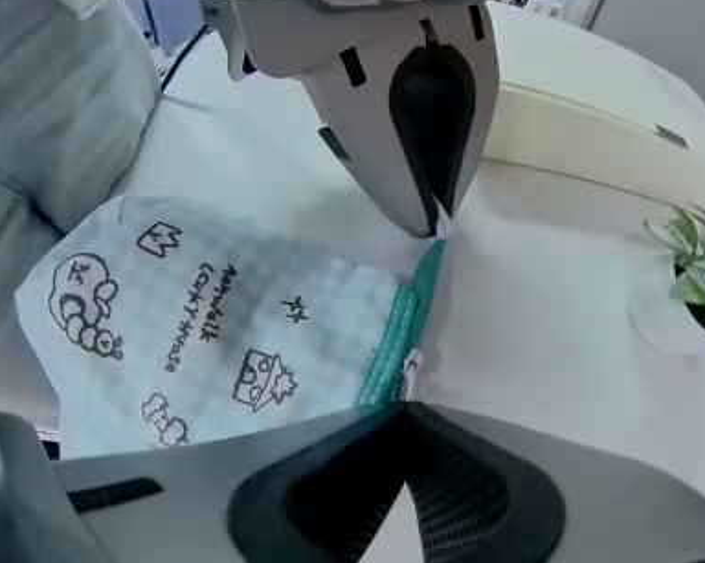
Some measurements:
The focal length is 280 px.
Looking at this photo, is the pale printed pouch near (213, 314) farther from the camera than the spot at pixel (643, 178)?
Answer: no
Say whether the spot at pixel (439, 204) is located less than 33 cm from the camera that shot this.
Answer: yes
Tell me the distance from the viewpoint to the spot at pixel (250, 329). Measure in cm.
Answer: 11.8 cm
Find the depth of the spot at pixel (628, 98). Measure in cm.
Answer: 12.6 cm
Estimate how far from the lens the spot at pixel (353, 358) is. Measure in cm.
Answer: 11.2 cm
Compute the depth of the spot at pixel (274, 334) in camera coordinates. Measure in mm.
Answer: 118 mm
